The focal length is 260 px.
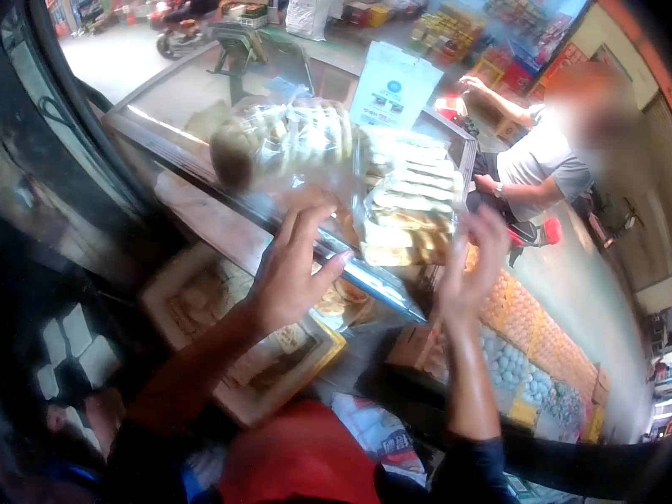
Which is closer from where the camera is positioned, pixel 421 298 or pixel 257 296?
pixel 257 296

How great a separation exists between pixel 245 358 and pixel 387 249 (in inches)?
29.28

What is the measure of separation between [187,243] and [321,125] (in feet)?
2.10

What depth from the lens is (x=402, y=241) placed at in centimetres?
33.7

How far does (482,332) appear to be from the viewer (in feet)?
2.89

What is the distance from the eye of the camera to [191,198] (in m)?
0.68

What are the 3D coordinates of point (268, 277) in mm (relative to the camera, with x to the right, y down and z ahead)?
(-70, 27, 264)

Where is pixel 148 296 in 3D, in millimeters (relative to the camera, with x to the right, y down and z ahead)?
(-606, 144, 666)

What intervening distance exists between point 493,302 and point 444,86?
245.7cm

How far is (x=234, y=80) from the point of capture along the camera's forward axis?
70.5 centimetres

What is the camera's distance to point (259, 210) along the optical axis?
353 millimetres

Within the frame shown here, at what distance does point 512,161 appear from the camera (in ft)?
3.02

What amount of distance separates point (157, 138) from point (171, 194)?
1.055 feet

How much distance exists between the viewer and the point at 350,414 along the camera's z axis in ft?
3.45

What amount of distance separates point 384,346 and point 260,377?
0.74 meters

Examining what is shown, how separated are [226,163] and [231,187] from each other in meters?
0.05

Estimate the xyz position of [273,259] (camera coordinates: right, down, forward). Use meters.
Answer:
(-0.066, 0.008, 0.269)

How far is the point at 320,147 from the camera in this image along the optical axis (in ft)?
1.11

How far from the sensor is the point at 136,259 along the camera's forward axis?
603 mm
